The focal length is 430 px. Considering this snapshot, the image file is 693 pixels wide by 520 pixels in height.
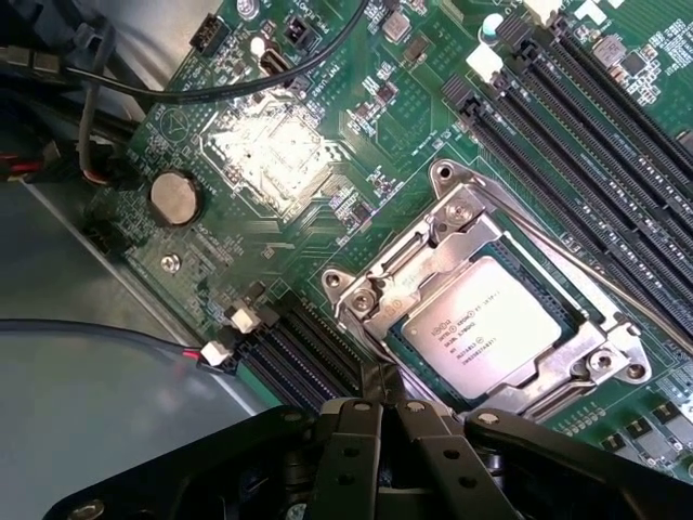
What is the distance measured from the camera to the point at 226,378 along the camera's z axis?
17.8 cm

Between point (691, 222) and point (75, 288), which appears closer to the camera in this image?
point (691, 222)

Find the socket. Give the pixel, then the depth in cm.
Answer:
(590, 363), 14.1 cm

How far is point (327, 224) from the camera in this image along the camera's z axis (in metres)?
0.159

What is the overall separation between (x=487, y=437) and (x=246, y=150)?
0.124 meters

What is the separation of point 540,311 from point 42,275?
175 millimetres

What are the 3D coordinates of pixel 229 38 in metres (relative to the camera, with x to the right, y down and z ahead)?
(-0.042, -0.081, 0.151)

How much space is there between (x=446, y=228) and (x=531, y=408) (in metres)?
0.073

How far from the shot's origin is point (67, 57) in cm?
18.3

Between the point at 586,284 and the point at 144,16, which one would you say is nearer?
the point at 586,284

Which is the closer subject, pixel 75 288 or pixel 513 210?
pixel 513 210

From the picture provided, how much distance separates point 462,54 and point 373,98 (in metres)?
0.031

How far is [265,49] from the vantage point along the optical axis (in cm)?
13.6

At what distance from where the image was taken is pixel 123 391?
0.474 feet

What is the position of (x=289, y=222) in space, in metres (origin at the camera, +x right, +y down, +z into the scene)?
(-0.021, -0.016, 0.162)

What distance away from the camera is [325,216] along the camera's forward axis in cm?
15.8

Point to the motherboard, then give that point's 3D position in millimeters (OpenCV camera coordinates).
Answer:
(356,233), at (4, -12, 157)

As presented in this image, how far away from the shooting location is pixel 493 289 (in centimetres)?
14.3

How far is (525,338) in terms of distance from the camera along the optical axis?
0.472ft
